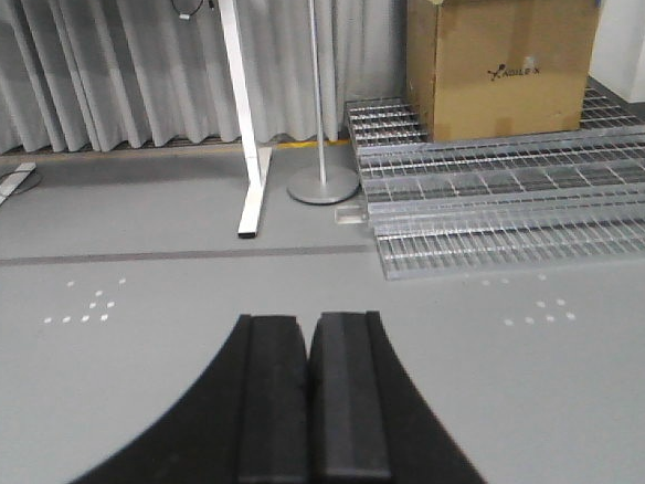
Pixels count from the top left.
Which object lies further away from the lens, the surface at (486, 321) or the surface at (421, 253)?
The surface at (421, 253).
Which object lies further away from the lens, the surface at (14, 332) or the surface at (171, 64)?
The surface at (171, 64).
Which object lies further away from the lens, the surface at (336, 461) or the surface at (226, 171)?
The surface at (226, 171).
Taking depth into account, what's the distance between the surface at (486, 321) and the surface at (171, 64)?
1.59 m.
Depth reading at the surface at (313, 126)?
2.36 m.
